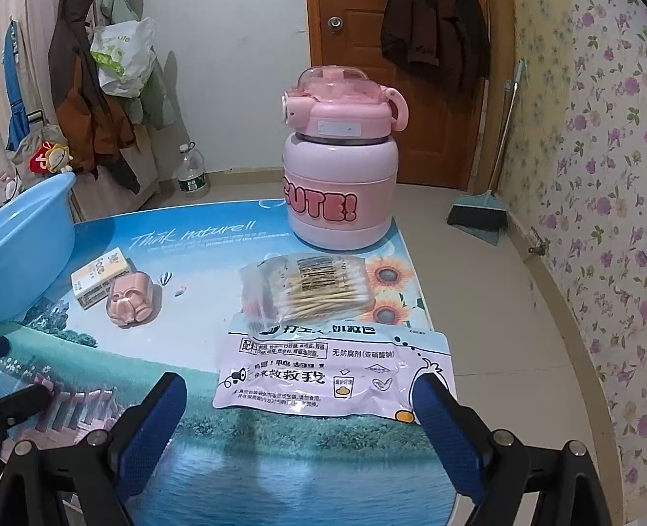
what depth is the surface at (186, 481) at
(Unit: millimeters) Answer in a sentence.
Seen from the camera, the surface at (186, 481) lies at a depth of 118 mm.
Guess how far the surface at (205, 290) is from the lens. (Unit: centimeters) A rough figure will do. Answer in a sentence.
The distance between the lens and the surface at (205, 290) is 24 cm.
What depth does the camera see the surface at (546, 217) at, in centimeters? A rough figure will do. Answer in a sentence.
Relative to the camera, the surface at (546, 217) sits at a depth of 97 cm.
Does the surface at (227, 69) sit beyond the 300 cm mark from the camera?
No
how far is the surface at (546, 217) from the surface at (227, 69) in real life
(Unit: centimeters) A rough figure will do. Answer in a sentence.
The real-world distance between the surface at (227, 69) and the surface at (546, 217) is approximately 163 cm.
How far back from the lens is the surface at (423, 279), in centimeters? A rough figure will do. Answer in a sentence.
The camera is separated from the surface at (423, 279) by 104 cm.
